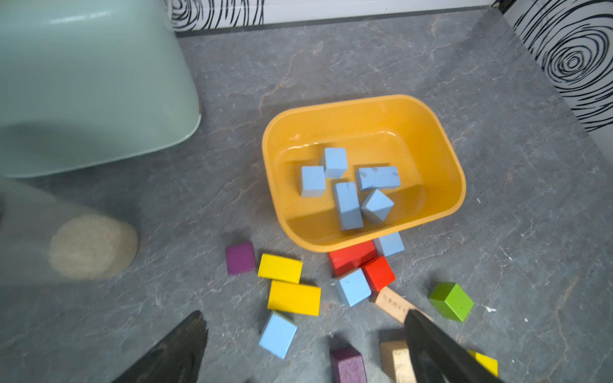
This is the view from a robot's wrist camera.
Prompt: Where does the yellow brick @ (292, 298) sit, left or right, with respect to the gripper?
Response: Left

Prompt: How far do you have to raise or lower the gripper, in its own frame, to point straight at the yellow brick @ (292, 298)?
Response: Down: 12 cm

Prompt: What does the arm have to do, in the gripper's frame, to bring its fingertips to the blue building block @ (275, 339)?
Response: Left: 3 cm, down: 14 cm, forward: 7 cm

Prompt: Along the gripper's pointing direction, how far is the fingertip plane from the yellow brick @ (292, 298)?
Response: 11 cm

